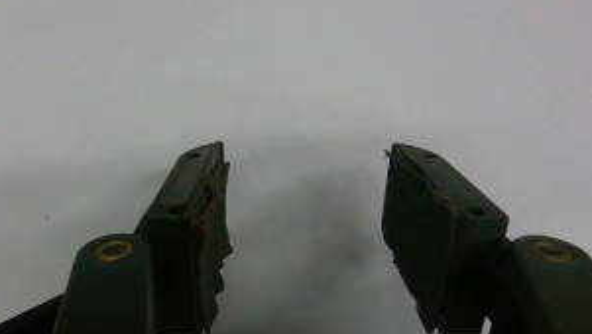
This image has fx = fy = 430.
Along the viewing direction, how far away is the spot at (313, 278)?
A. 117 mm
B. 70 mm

A

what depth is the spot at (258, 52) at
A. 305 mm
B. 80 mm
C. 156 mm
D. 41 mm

C

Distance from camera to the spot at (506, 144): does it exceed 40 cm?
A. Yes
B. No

B

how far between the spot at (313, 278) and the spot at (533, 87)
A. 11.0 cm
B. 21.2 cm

A

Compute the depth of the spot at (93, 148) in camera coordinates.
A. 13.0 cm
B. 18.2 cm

A

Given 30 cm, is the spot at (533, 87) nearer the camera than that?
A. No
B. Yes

B

